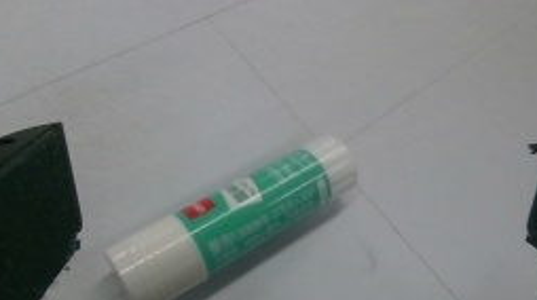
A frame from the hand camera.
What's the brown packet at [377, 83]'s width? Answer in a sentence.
I can't spot any brown packet.
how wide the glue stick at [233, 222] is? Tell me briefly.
2.5cm or so.
